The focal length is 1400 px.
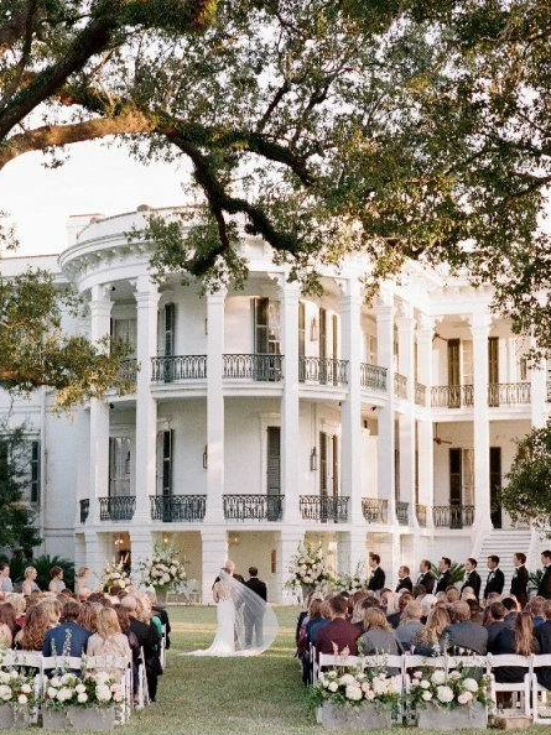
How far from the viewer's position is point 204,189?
55.6 feet

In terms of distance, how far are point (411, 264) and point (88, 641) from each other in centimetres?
2889

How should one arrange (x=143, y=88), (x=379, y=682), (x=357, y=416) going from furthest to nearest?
(x=357, y=416), (x=143, y=88), (x=379, y=682)

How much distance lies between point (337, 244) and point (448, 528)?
29.7 meters

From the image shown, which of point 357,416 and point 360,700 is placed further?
point 357,416

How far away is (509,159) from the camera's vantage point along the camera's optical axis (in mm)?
15382

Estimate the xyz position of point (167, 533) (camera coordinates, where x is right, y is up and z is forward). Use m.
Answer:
(-2.97, -4.60, 38.54)

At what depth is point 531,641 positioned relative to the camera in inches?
556

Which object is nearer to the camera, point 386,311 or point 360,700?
point 360,700

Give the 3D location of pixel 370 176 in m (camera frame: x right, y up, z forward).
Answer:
(1.02, 2.05, 15.02)

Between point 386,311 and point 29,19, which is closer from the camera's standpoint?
point 29,19

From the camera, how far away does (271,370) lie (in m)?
38.7

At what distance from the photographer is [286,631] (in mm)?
28087

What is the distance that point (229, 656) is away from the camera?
72.1 ft

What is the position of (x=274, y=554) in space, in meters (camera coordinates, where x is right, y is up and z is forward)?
(-0.04, -5.27, 39.27)

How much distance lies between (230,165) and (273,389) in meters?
21.4

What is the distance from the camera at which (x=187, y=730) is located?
13.2m

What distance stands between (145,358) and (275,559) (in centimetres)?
675

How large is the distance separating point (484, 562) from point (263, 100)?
2850 centimetres

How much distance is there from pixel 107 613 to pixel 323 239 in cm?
562

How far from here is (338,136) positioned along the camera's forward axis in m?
16.2

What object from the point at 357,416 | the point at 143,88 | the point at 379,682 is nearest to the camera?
the point at 379,682

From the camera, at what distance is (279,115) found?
54.7ft
